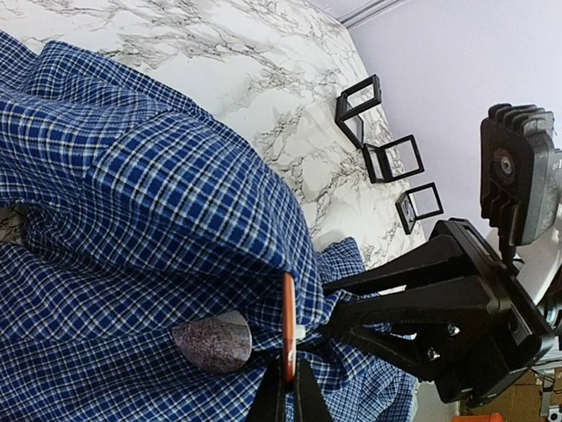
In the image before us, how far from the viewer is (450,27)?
0.530 m

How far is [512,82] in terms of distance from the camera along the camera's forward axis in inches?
19.02

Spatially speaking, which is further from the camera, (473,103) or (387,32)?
(387,32)

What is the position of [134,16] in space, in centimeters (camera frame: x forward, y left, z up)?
(20.3, 13.8, 18.2)

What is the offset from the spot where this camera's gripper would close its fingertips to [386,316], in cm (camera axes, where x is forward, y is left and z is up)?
(2.2, -4.1, 1.1)

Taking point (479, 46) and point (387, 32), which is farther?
point (387, 32)

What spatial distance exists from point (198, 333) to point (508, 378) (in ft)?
0.492

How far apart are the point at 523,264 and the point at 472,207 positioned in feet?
1.843

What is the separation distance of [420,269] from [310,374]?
0.291 feet

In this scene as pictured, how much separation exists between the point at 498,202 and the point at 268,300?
0.113 m

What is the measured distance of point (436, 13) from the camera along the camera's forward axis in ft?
1.766

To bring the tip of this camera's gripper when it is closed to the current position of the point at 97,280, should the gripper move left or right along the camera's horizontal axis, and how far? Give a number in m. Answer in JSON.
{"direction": "left", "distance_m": 0.085}

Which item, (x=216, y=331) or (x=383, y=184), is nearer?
(x=216, y=331)

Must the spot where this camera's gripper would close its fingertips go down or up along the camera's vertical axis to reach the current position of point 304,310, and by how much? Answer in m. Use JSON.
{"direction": "up", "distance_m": 0.018}

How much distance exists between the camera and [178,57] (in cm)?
23.4

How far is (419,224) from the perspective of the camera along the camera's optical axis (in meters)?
0.649

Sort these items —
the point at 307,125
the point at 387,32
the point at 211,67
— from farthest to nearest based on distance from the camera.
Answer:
the point at 387,32, the point at 307,125, the point at 211,67

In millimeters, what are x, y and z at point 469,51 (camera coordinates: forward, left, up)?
(523, -422, 382)

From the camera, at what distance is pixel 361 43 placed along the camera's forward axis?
67.4 centimetres

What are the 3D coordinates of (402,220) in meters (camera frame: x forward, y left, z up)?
(0.552, -0.227, -0.007)

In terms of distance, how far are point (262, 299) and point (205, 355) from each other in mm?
43

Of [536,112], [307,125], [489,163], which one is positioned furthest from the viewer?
[307,125]

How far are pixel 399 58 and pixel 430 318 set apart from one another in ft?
2.339

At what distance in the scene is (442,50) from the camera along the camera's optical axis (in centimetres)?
56.1

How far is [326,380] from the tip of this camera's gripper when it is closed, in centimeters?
6.4

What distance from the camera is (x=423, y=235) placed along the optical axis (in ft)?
2.155

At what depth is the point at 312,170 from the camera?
13.85 inches
